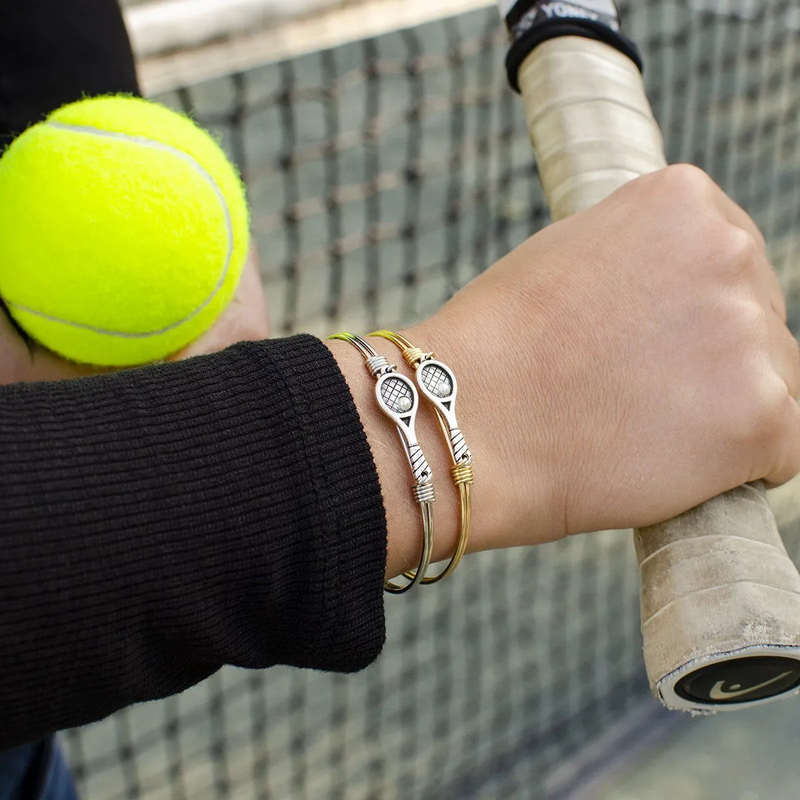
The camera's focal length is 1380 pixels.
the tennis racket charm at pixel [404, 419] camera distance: 33.0 cm
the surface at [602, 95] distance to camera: 39.6 cm
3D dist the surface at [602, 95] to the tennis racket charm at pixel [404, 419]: 12.7 cm
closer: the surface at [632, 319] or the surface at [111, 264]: the surface at [632, 319]
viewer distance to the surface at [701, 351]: 34.9 cm
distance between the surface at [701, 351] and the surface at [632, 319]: 1.9 cm
